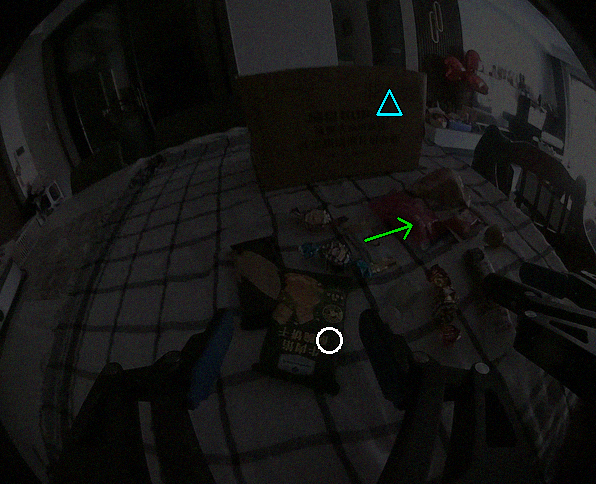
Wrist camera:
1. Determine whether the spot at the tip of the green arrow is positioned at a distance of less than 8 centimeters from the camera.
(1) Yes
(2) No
(2)
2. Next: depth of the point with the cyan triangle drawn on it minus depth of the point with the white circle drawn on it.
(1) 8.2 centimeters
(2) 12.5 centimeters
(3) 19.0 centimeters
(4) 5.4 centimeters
(1)
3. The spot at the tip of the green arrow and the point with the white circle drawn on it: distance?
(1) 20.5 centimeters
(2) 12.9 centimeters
(2)
